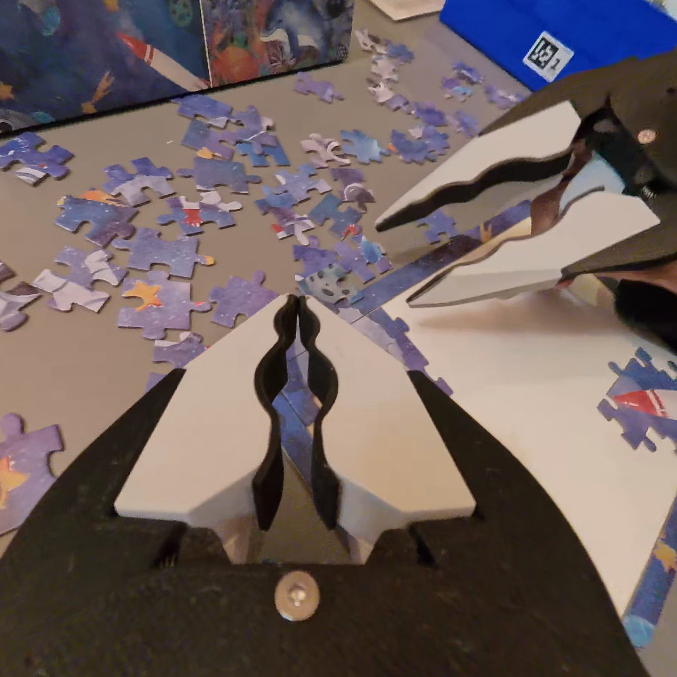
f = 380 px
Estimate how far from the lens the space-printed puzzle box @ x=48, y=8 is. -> About 6.8 in
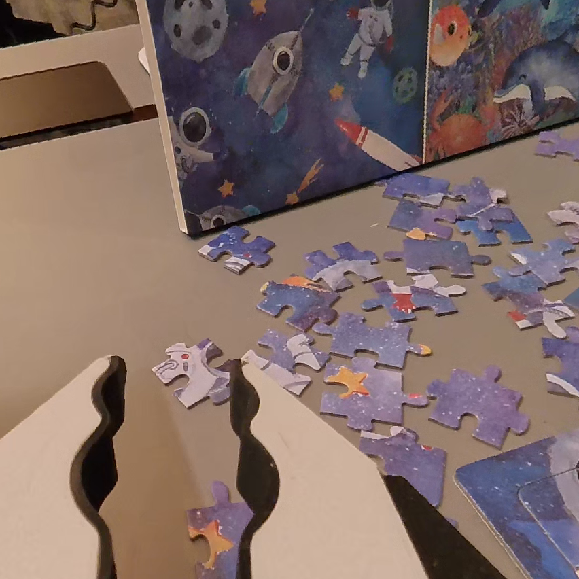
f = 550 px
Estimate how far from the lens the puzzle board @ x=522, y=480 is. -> About 8.1 in
